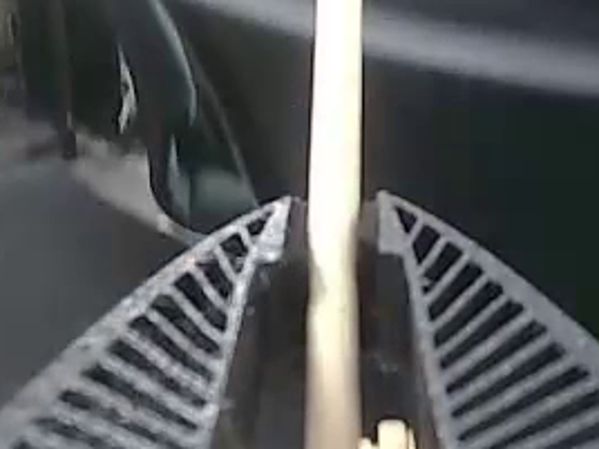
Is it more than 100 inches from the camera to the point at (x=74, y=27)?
No
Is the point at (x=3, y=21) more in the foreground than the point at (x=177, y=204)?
No
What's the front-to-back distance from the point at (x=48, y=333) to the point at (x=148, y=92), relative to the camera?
Depth difference is 11.7 inches.
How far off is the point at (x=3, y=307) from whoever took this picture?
The depth is 18.9 inches.
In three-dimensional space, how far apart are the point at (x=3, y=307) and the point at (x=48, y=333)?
Best guess: 1.2 inches.
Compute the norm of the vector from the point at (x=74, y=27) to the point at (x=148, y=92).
17.5 inches or so.
